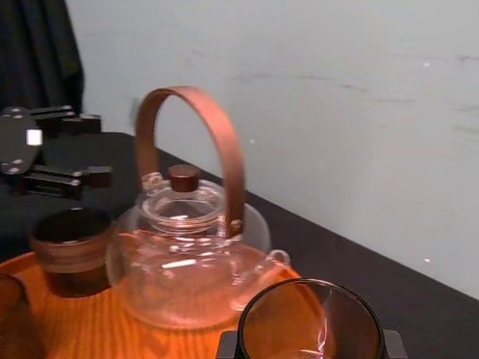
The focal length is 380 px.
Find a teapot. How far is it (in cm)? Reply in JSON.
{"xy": [190, 257], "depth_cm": 29.1}
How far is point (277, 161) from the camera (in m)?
0.54
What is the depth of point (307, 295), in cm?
19.3
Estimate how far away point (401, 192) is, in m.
0.42
